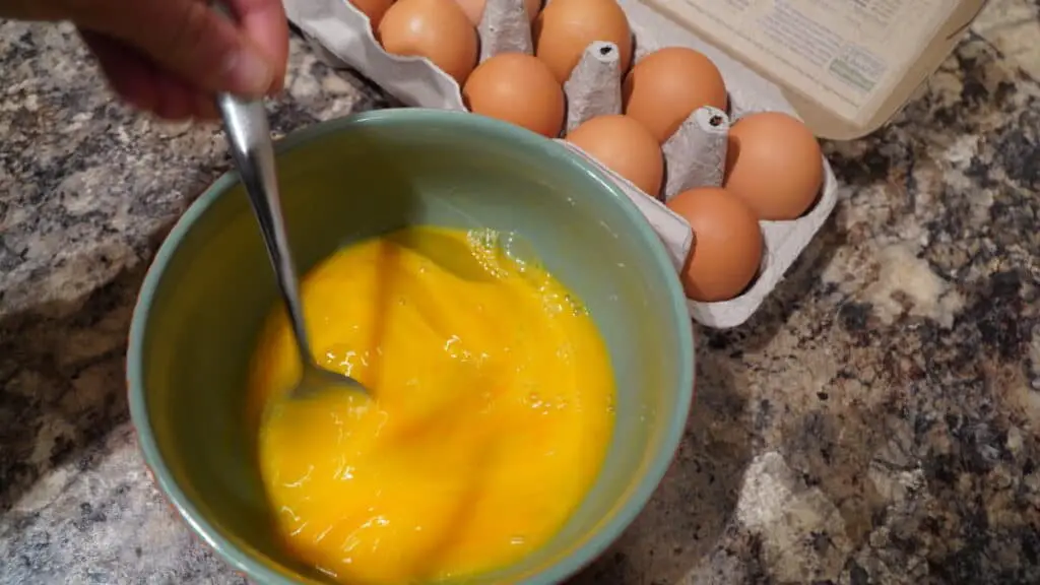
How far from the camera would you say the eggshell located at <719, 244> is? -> about 425mm
